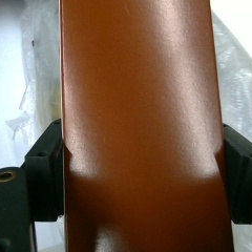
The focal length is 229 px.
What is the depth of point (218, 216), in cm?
7.8
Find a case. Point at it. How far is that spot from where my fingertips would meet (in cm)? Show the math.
Where the fingertips would meet: at (135, 139), depth ~ 11.2 cm
Case: at (139, 94), depth ~ 8.3 cm
Ahead = object depth - fingertip depth = 8.3 - 11.2 = -2.9 cm
Right of the fingertips ~ -0.1 cm
Down from the fingertips ~ -1.8 cm
Total distance = sqrt(ahead**2 + right**2 + down**2) = sqrt((-2.9)**2 + (-0.1)**2 + (-1.8)**2) = 3.4 cm
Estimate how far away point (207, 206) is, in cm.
7.9
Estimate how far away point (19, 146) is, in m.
0.219
